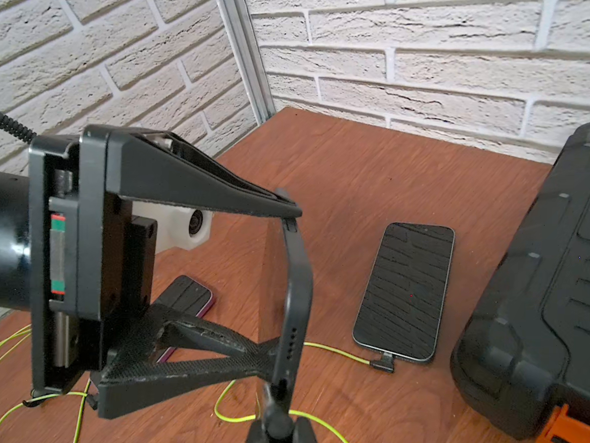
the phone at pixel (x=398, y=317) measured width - 0.07 metres
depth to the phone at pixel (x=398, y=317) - 0.30 metres
